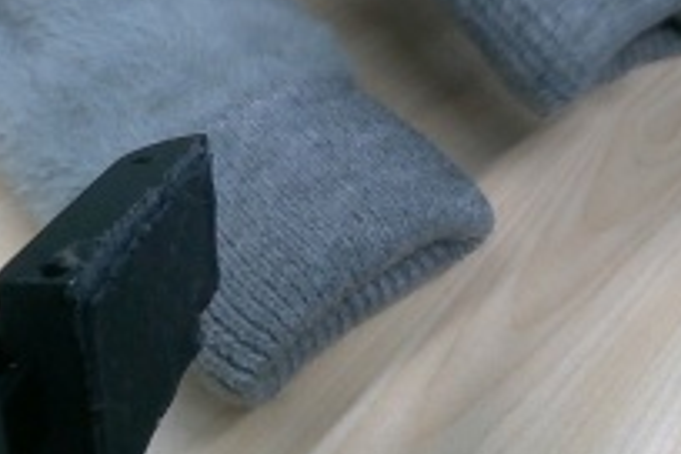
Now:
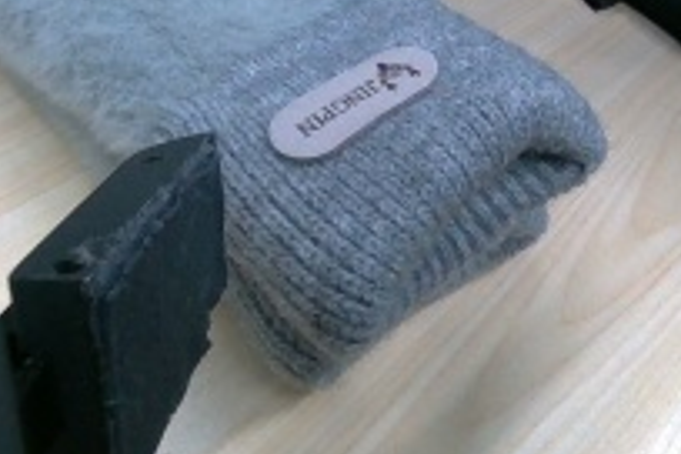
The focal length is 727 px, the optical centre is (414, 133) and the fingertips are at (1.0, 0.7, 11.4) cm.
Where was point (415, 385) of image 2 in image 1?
[364, 396]
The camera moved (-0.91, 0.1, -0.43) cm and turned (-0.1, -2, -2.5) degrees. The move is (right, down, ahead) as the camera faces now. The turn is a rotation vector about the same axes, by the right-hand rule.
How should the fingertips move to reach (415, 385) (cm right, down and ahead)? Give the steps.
In image 1: (364, 396)
Lens distortion: small
With the camera's turn undone = (364, 396) rotated by (0.1, 2, 2.5) degrees = (378, 392)
Parallax in x = 378 - 415 = -37 px
Pixels from centre = 378 - 414 = -36 px
Depth = (focal length * move right - pixels from centre * move ahead) / parallax = (727 * (-0.91) - (-36) * (-0.43)) / (-37) = (-661.57 - 15.48) / (-37) = -677.05 / (-37) = 18.3 cm
Right of the camera = (x - centre x) * depth / focal length = (415 - 414) * 18.3 / 727 = 0.0 cm
Down from the camera = (y - centre y) * depth / focal length = (385 - 133) * 18.3 / 727 = 6.3 cm
Offset = (right, down, depth) - fingertips = (0.0, 6.3, 18.3) - (1.0, 0.7, 11.4) = (-1.0, 5.6, 6.9) cm
If I closed now, would that point be between the fingertips? no
